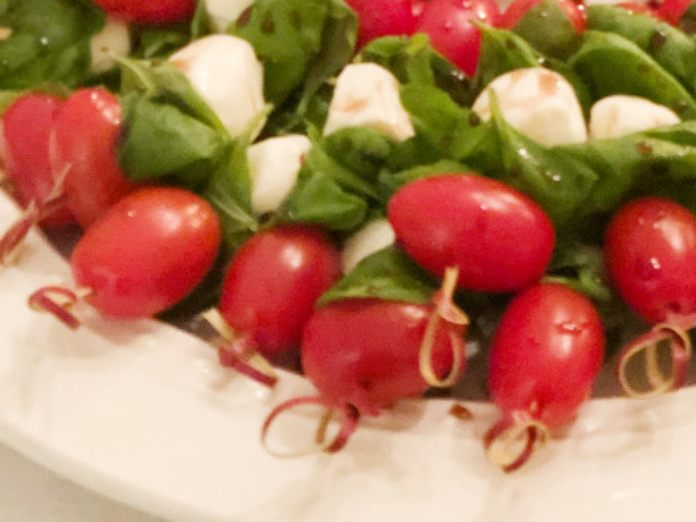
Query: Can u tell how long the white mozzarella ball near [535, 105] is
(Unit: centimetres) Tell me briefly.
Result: close to 1.9 cm
